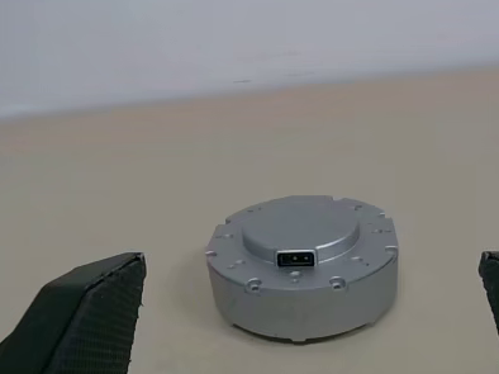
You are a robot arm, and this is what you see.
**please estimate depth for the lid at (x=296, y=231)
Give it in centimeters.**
22.0 centimeters

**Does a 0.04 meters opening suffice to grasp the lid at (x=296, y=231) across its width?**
no

